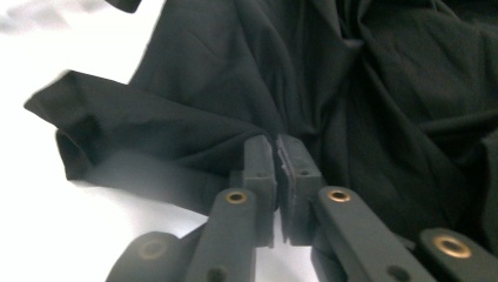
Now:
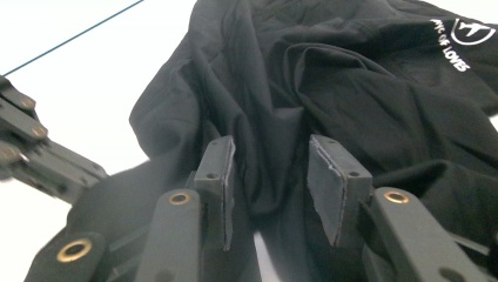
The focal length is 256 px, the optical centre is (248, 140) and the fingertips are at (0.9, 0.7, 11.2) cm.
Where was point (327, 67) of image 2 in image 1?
[394, 5]
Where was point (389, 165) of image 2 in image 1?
[439, 111]
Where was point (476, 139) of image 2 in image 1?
out of view
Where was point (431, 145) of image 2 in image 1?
[492, 96]
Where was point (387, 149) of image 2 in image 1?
[441, 95]
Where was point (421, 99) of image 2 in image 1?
[491, 50]
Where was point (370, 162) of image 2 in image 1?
[419, 106]
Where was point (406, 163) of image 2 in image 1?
[459, 112]
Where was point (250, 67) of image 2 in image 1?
out of view
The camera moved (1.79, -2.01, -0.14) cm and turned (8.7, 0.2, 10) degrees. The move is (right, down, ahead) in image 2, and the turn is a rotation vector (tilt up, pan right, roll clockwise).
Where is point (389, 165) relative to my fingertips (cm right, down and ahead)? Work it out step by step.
In image 1: (439, 111)
Lens distortion: small
With the camera's turn undone = (439, 111) rotated by (-8.7, -0.2, -10) degrees = (430, 118)
Disparity in y = 118 − 165 = -47 px
Pixels from centre = 118 − 140 = -22 px
Depth = (focal length × move down − pixels from centre × move ahead) / disparity = (256 × (-2.01) − (-22) × (-0.14)) / (-47) = (-514.56 − 3.08) / (-47) = -517.64 / (-47) = 11.0 cm
Right of the camera = (x − centre x) × depth / focal length = (389 − 248) × 11.0 / 256 = 6.1 cm
Down from the camera = (y − centre y) × depth / focal length = (165 − 140) × 11.0 / 256 = 1.1 cm
Offset = (right, down, depth) − fingertips = (6.1, 1.1, 11.0) − (0.9, 0.7, 11.2) = (5.2, 0.4, -0.2) cm
Between the fingers? no
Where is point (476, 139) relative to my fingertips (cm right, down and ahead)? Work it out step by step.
In image 1: out of view, so can't triangulate
Estimated depth ≈ 10.7 cm
Right of the camera = (x − centre x) × depth / focal length = (476 − 248) × 10.7 / 256 = 9.5 cm
Down from the camera = (y − centre y) × depth / focal length = (139 − 140) × 10.7 / 256 = 0.0 cm
Offset = (right, down, depth) − fingertips = (9.5, 0.0, 10.7) − (0.9, 0.7, 11.2) = (8.6, -0.7, -0.5) cm
Between the fingers? no
